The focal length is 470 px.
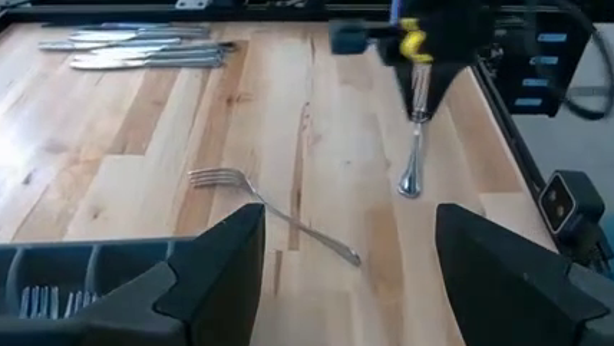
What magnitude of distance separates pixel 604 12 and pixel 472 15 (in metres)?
0.532

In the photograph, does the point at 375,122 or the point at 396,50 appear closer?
the point at 396,50

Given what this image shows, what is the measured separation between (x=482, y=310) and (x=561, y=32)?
0.794 m

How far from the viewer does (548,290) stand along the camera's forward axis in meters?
0.068

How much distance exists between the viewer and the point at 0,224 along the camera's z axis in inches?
17.40

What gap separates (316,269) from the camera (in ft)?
1.326

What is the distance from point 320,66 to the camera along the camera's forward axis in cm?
64.1

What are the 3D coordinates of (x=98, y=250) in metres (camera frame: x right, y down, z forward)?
(-0.159, 0.059, 0.358)

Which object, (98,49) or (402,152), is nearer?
(402,152)

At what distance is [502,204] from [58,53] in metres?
0.641

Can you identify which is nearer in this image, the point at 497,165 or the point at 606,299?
the point at 606,299

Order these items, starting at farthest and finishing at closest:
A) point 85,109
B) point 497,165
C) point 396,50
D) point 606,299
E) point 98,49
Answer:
1. point 98,49
2. point 85,109
3. point 497,165
4. point 396,50
5. point 606,299

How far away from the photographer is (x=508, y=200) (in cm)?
45.7

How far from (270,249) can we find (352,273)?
0.248 feet

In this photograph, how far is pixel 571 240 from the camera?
40.5 centimetres

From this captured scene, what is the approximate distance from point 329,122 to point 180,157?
176 millimetres

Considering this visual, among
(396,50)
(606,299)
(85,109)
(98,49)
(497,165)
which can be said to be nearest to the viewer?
(606,299)

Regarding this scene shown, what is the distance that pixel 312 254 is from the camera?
41.5 centimetres

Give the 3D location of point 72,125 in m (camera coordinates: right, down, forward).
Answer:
(-0.281, -0.057, 0.552)

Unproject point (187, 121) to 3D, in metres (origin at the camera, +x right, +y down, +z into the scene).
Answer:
(-0.144, -0.063, 0.557)

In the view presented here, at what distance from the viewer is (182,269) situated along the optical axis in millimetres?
73

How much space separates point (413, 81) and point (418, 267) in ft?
0.551

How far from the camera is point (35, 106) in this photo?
22.95 inches
